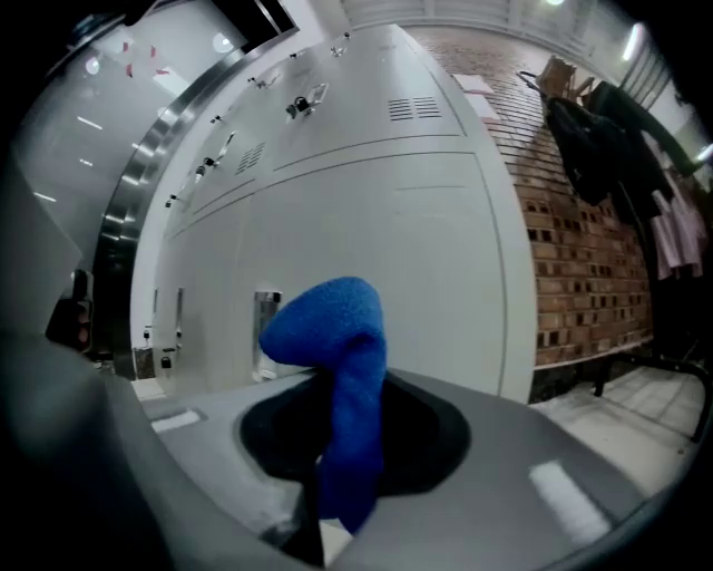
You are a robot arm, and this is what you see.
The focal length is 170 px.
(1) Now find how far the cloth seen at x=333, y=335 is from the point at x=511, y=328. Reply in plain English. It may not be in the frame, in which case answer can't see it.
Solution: Measured in 3D, the distance from the point at x=511, y=328 to the cloth seen at x=333, y=335 is 0.134 metres.
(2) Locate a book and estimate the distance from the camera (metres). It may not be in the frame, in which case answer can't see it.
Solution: can't see it
